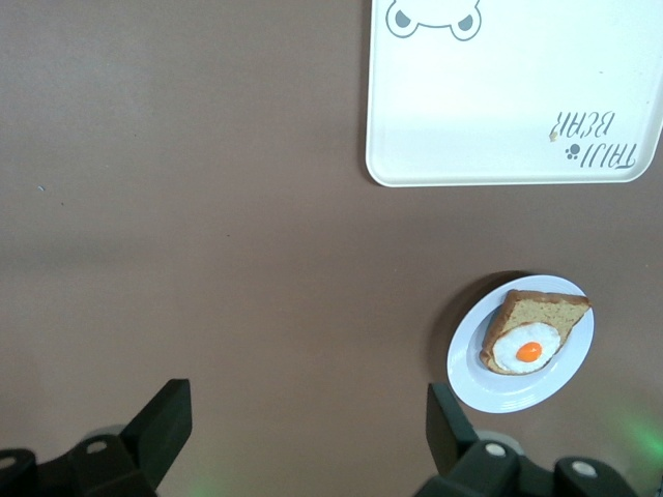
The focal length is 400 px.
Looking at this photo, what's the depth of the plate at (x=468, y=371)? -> Approx. 0.558 meters
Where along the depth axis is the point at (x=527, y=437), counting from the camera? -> Approx. 0.659 meters
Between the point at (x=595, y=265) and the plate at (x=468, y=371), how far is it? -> Approx. 0.233 meters
